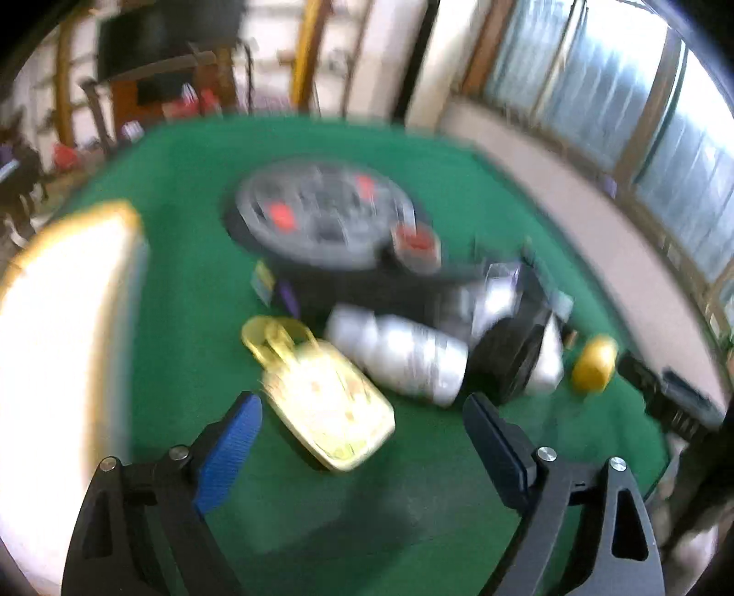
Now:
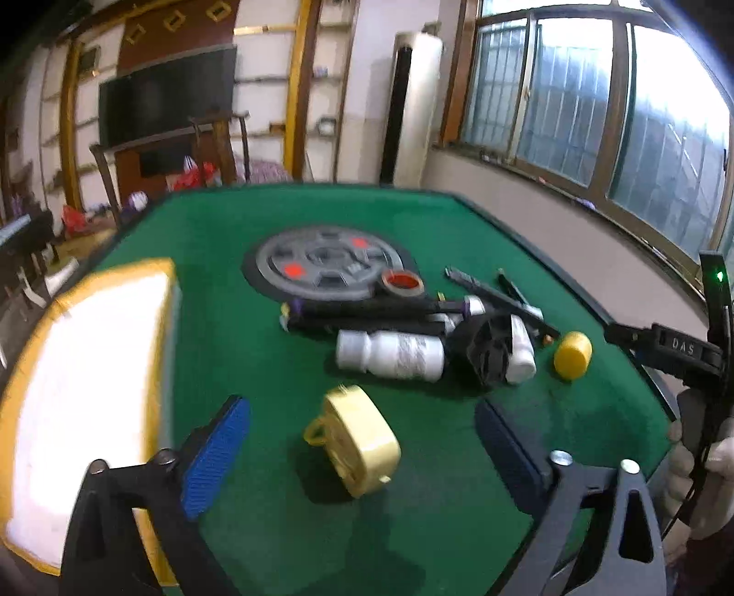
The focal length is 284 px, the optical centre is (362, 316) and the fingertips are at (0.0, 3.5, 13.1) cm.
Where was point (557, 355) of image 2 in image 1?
[578, 363]
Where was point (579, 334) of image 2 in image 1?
[603, 338]
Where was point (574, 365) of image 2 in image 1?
[594, 377]
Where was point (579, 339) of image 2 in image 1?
[603, 345]
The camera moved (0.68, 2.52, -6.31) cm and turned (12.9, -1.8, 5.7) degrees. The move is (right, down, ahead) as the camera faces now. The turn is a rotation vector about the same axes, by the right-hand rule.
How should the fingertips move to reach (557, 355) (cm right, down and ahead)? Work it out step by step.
Same point in image 1: (578, 363)
Lens distortion: too large to triangulate
Depth by eye: about 24.6 cm
Right of the camera: about 20.5 cm
Down from the camera: about 4.2 cm
From the fingertips = (right, down, depth) - fingertips = (20.5, 4.2, 24.6) - (0.0, 3.5, 13.1) = (20.5, 0.7, 11.5) cm
Would closing now pinch that exact spot? no
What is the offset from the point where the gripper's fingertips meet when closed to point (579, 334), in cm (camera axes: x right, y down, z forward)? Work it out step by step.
Same point in image 1: (603, 338)
Lens distortion: too large to triangulate
Depth by eye: about 24.3 cm
Right of the camera: about 23.7 cm
Down from the camera: about 2.0 cm
From the fingertips = (right, down, depth) - fingertips = (23.7, 2.0, 24.3) - (0.0, 3.5, 13.1) = (23.7, -1.5, 11.2) cm
Would closing now pinch that exact spot? no
